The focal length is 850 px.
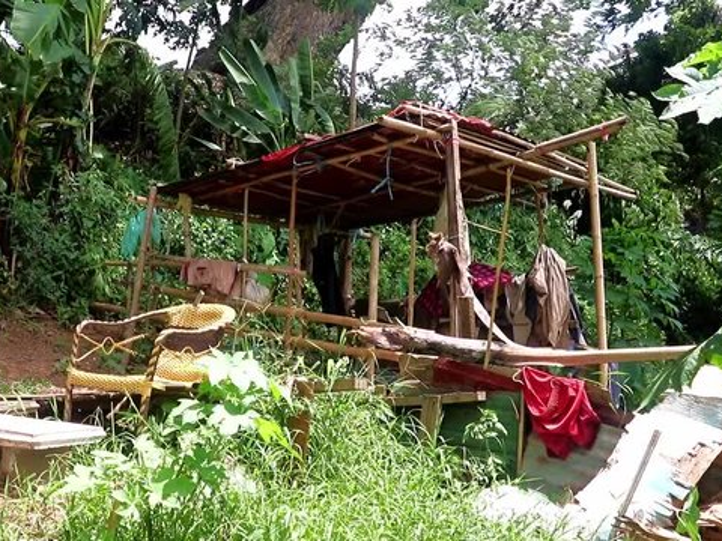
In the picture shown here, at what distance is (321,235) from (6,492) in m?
5.17

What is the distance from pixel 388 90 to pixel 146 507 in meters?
10.7

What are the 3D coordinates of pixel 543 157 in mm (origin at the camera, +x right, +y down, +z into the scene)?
(1244, -774, 5833)

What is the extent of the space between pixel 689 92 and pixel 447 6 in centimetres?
1062

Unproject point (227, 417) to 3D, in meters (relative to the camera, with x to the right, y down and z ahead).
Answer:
(-0.42, 0.46, 2.62)

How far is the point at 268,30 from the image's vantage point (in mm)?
12061

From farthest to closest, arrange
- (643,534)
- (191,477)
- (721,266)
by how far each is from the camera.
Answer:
(721,266)
(643,534)
(191,477)

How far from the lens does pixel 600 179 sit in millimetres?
6224

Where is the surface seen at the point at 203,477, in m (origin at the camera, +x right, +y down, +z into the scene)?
(-0.49, 0.65, 2.64)

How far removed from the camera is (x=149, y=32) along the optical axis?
1264 cm

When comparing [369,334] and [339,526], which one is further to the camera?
[369,334]

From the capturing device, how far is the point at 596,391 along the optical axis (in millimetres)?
4555

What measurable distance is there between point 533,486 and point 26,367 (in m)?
4.86

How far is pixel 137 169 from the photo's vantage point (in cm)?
1075

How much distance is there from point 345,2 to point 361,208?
4.10 meters

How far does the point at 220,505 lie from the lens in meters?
2.95

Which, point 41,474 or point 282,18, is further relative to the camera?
point 282,18

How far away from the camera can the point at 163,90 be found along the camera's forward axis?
10.1 metres

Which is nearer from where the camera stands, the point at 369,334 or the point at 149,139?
the point at 369,334

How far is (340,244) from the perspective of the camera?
27.9 feet

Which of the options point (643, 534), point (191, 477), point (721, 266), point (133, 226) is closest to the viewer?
point (191, 477)

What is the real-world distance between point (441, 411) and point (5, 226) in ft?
19.0

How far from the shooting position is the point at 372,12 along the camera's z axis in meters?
12.6
